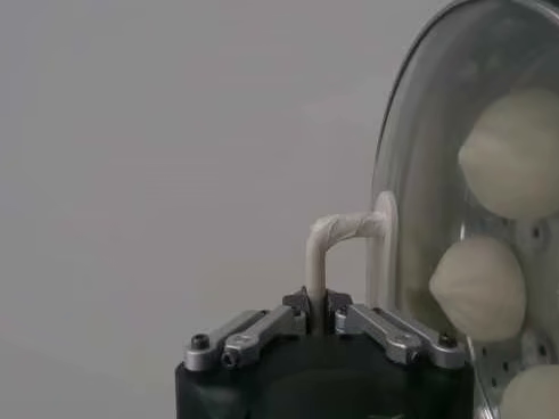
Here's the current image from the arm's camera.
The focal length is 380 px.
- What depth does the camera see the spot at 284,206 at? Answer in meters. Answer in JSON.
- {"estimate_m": 0.477}
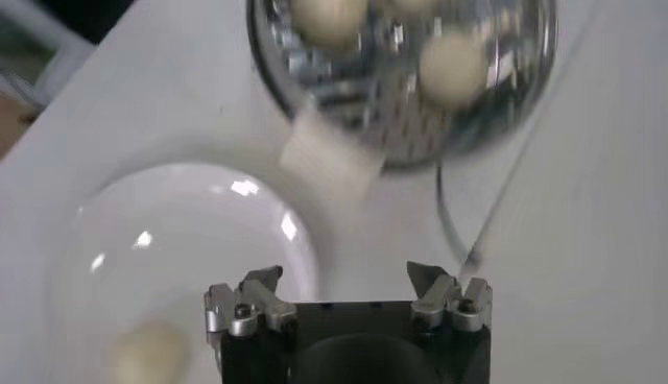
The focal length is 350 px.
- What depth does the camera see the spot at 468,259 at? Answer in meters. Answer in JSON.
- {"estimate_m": 0.553}
